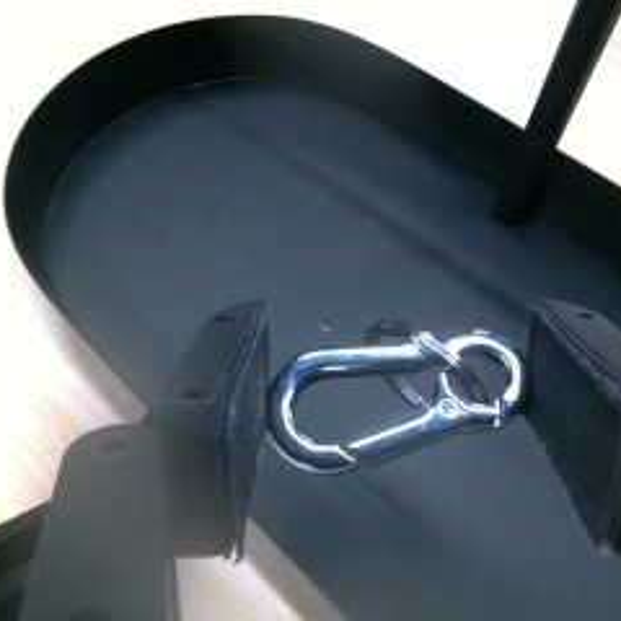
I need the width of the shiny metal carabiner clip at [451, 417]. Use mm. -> About 17 millimetres.
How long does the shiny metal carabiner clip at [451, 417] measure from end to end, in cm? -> I'd say 4 centimetres.
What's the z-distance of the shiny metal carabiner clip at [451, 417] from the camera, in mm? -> I'd estimate 89 millimetres.
